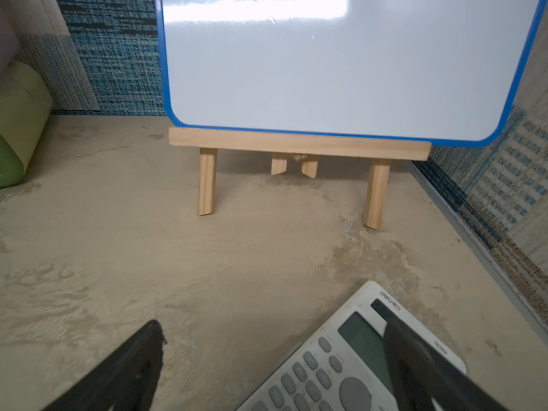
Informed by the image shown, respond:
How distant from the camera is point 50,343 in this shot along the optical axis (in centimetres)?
16.3

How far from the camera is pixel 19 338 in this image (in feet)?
0.540

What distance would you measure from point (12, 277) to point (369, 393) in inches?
11.31

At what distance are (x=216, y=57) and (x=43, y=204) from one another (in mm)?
242

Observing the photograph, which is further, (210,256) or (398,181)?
(398,181)

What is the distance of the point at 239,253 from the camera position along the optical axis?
0.728 feet

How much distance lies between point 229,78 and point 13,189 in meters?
0.286

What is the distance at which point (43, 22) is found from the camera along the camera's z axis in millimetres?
356

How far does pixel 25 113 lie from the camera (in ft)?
0.967

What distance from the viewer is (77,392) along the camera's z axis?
62 millimetres

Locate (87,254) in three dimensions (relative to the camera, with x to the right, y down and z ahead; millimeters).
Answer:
(-171, 42, 214)

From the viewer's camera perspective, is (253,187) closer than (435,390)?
No

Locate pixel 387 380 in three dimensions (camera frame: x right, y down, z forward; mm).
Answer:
(71, 103, 146)

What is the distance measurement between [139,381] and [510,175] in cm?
38.1

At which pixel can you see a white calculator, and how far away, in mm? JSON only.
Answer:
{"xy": [334, 359], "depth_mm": 152}

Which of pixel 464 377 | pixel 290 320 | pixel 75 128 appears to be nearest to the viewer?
pixel 464 377

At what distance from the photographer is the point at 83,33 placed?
368 millimetres

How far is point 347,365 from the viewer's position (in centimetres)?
15.1
